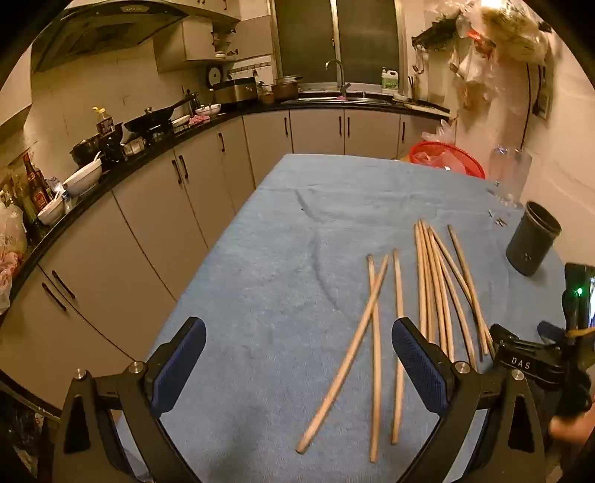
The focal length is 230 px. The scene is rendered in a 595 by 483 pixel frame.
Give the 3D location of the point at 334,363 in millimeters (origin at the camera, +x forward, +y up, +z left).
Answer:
(188, -98, -33)

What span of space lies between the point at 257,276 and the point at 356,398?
17.5 cm

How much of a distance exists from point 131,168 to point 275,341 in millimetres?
876

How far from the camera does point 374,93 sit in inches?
57.35

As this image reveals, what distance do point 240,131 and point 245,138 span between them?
0.102 m

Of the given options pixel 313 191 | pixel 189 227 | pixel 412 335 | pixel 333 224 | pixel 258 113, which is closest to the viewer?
pixel 412 335

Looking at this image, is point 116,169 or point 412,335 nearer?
point 412,335

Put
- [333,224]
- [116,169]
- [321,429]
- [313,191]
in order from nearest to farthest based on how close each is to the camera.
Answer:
[321,429], [333,224], [313,191], [116,169]

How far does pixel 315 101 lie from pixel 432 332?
1593 millimetres

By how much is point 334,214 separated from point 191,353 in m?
0.310

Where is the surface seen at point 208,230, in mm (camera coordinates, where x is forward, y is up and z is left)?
(1276, 144, 525)

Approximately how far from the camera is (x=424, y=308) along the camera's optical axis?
0.216 metres

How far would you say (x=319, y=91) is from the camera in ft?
5.151

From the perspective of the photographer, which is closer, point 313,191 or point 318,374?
point 318,374

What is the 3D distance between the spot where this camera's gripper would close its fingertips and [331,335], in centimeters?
9.7

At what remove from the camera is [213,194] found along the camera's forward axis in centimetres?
126.3

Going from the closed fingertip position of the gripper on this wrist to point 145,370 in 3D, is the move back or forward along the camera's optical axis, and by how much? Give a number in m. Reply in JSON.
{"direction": "back", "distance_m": 0.068}

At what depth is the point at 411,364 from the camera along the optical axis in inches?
3.30

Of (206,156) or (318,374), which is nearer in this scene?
(318,374)

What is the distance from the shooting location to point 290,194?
41.3 cm

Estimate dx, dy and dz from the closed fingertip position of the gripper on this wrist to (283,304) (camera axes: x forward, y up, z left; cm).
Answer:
(11.0, -1.8, 1.4)

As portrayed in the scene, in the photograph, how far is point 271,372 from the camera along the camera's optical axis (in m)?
0.186

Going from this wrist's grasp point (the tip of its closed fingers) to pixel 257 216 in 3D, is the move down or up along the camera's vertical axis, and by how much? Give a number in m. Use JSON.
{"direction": "up", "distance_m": 0.098}

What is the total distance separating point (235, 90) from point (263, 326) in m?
1.588

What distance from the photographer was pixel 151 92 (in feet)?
3.348

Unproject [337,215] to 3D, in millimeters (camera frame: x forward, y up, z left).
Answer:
(355, 63, -63)

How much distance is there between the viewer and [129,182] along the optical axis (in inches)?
26.40
